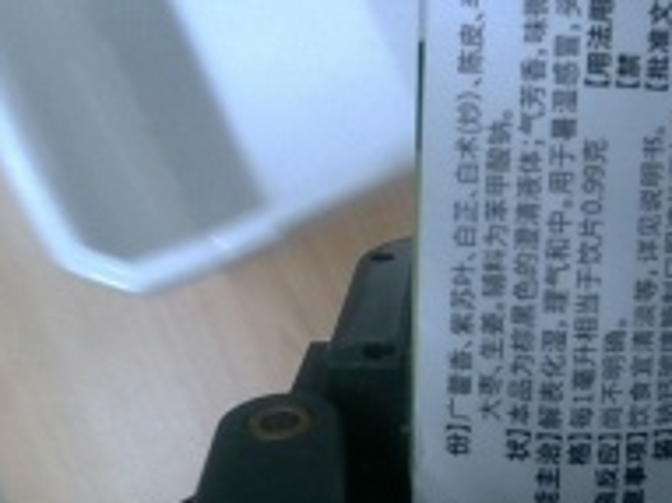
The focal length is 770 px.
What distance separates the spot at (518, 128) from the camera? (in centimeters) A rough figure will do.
7

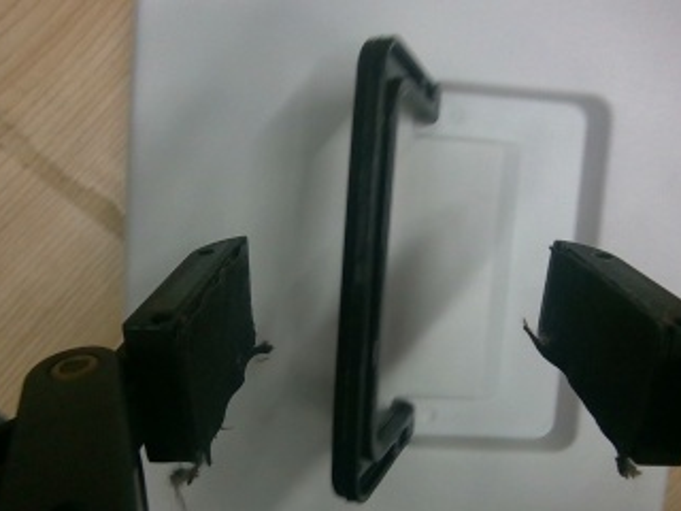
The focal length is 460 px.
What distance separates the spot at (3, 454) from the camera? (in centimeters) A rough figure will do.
6

